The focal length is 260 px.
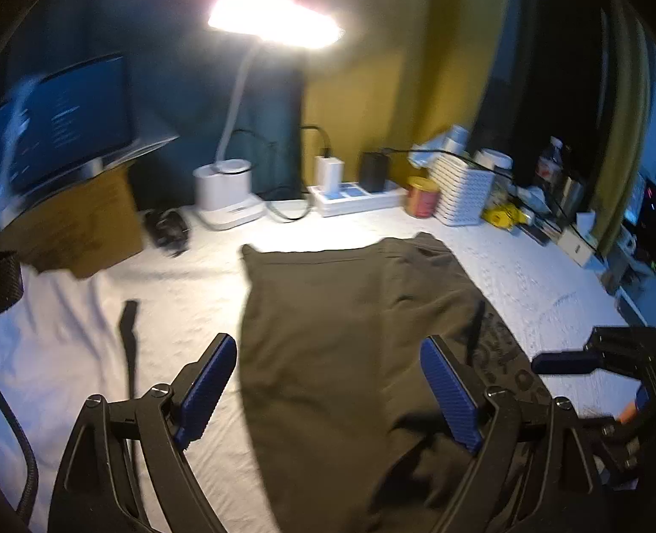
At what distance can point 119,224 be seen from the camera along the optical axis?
0.249 meters

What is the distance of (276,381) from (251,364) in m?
0.028

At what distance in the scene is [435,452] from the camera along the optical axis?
0.485ft

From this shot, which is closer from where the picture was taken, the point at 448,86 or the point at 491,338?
the point at 491,338

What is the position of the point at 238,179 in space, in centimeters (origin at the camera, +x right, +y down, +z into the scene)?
(-14.0, -13.7, 37.5)

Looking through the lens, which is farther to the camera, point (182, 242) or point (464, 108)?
point (464, 108)

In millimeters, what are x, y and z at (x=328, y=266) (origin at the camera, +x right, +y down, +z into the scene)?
(1, 0, 305)

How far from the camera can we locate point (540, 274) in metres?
0.350

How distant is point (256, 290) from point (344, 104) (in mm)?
313

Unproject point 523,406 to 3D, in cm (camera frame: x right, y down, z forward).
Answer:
(6.5, 4.7, 5.9)

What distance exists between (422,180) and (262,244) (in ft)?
1.006

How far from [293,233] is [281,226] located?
2.6 cm

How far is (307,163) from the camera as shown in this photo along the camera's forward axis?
0.419m

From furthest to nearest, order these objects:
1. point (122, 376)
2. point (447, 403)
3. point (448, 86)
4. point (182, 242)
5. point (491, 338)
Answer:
point (448, 86), point (182, 242), point (491, 338), point (122, 376), point (447, 403)

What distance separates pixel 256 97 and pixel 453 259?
1.210 ft

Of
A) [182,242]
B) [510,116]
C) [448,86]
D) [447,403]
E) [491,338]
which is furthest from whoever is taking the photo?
[510,116]

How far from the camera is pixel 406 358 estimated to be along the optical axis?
0.708 ft

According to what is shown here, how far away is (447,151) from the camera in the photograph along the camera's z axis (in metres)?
0.400

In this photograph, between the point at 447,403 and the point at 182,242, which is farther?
the point at 182,242

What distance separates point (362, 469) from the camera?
140 millimetres

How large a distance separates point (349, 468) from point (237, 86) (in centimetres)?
44.2

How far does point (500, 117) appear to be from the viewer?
698 mm

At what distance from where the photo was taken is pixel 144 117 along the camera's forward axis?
22.8 centimetres
